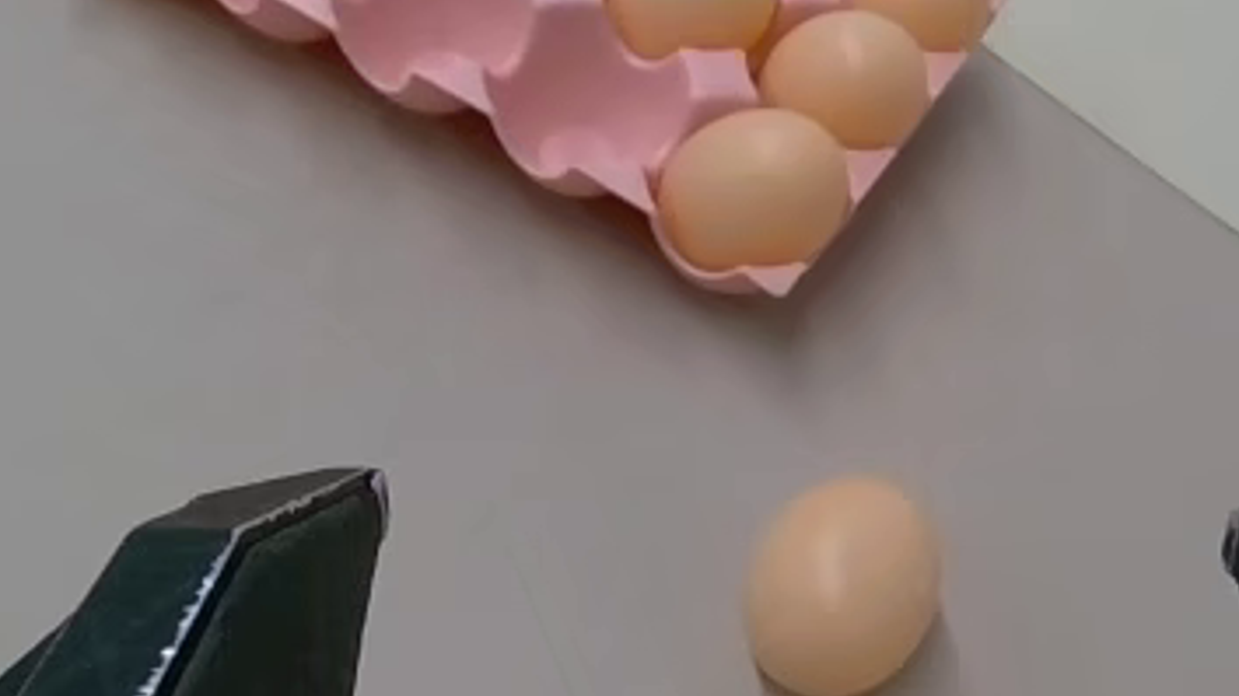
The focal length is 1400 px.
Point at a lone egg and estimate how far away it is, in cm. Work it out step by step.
Pixel: (841, 585)
Edge pixels: (747, 589), (939, 589)
Apparent size = 939 - 747 = 192 px
Actual size ≈ 3.6 cm
Depth = focal length × actual size / apparent size = 1400 × 3.6 / 192 = 26.2 cm
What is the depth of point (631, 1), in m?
0.342
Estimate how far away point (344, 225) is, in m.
0.329
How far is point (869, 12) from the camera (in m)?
0.361
